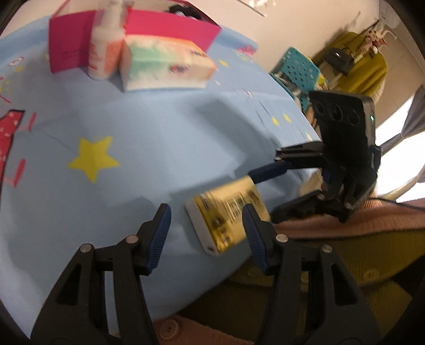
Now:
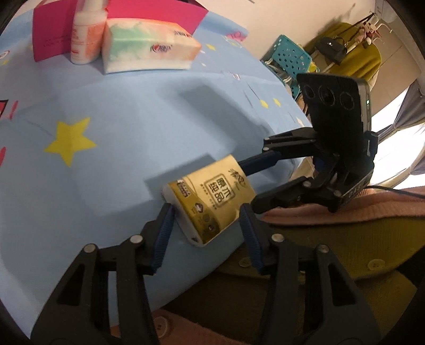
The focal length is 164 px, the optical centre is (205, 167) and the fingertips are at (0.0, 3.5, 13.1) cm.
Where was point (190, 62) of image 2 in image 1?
[205, 81]
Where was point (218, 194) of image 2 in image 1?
[235, 210]
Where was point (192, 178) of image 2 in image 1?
[214, 195]
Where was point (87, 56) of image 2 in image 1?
[106, 73]
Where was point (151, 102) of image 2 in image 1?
[171, 122]
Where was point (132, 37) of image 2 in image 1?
[151, 57]
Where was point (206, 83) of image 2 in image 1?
[221, 100]
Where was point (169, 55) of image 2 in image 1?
[186, 75]
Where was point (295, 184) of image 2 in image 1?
[309, 197]
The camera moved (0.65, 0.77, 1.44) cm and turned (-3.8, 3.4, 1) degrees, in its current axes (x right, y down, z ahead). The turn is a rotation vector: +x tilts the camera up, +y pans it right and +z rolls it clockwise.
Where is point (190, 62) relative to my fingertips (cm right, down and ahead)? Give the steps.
In image 1: (205, 81)
Lens distortion: too large to triangulate
Depth: about 20.5 cm
Right of the camera: about -2.3 cm
Down from the camera: about -15.5 cm
Offset = (right, down, depth) - fingertips = (-2.3, -15.5, 20.5) - (0.0, 3.5, 13.1) = (-2.3, -19.0, 7.4) cm
Would the fingertips close on that exact spot? no
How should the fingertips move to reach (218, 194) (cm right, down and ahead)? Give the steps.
In image 1: (235, 210)
Lens distortion: small
Without the rotation = (235, 210) rotated by (3.8, -3.4, -1) degrees = (225, 198)
Parallax in x = 225 - 218 = 7 px, too small to triangulate
Depth: about 12.7 cm
Right of the camera = (x - centre x) * depth / focal length = (218 - 205) * 12.7 / 164 = 1.0 cm
Down from the camera = (y - centre y) * depth / focal length = (194 - 167) * 12.7 / 164 = 2.1 cm
Offset = (right, down, depth) - fingertips = (1.0, 2.1, 12.7) - (0.0, 3.5, 13.1) = (1.0, -1.4, -0.4) cm
Would the fingertips close on that exact spot? maybe
